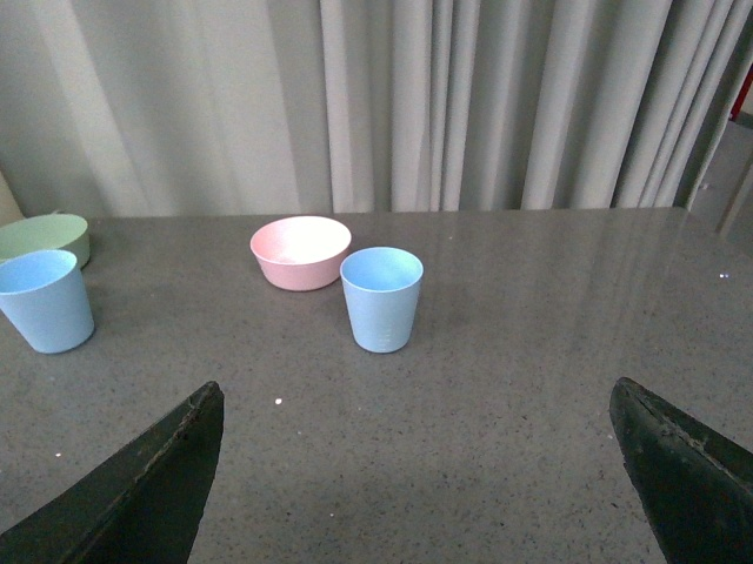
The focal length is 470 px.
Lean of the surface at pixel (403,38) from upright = 4 degrees
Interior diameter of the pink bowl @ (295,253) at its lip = 11.0 cm
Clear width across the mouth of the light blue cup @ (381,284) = 7.2 cm
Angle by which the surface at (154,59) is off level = 87 degrees
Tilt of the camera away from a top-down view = 57 degrees
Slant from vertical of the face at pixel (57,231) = 51 degrees
